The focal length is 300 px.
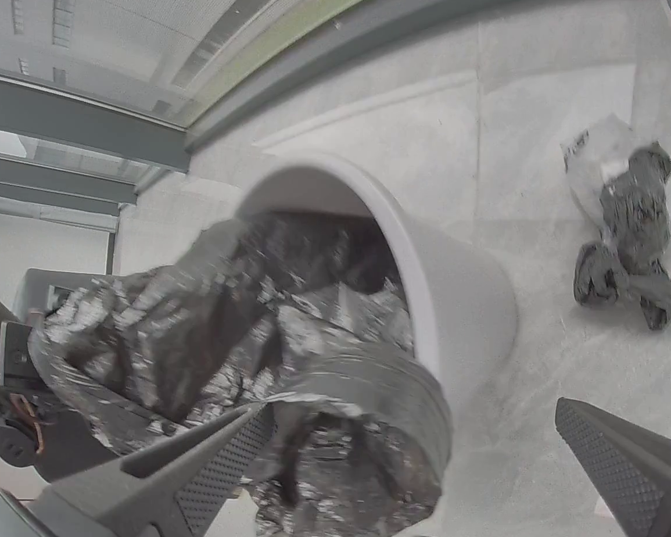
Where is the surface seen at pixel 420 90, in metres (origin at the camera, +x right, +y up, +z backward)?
(0.113, 0.256, -0.382)

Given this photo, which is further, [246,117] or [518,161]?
[246,117]

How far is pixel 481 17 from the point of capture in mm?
311

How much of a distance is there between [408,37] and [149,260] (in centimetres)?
170.0

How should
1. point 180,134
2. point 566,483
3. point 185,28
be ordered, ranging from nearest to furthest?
point 566,483 → point 185,28 → point 180,134

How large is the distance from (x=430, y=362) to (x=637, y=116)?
335mm

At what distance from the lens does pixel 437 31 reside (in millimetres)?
365

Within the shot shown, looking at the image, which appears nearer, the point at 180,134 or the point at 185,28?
the point at 185,28

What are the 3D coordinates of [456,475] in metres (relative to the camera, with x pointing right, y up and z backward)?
(0.136, -0.261, -0.313)

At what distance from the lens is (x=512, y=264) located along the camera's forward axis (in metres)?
0.295

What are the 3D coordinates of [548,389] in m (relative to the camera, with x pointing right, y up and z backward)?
(0.214, -0.131, -0.251)

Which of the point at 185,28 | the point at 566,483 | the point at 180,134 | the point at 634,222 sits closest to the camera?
the point at 634,222

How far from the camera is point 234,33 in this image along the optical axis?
1.815 ft

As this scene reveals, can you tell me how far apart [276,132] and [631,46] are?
0.664m

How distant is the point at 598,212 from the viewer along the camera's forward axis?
19.3 centimetres

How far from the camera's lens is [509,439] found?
0.272 metres

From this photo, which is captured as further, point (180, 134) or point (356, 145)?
point (180, 134)

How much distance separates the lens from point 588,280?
0.194 metres

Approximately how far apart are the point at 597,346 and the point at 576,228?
12.3cm

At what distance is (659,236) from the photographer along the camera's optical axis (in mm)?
146

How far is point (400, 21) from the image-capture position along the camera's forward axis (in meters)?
0.380

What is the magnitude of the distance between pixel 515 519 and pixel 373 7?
77.3 centimetres

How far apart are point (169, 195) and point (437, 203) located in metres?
1.407
